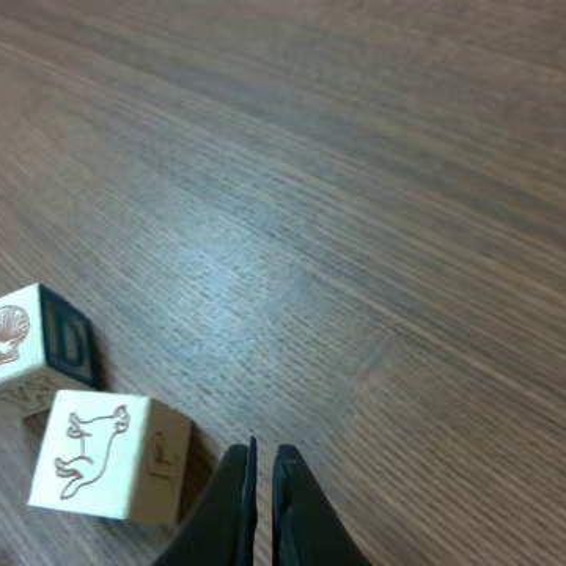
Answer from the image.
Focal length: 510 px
1. Suppose the frame gets spun around a half turn. Would the shell drawing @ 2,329 then be to the left or right of the horse cube @ 109,470?
right
2. If someone accidentally deleted half the image and the shell drawing vanished, which half went, left or right?
left
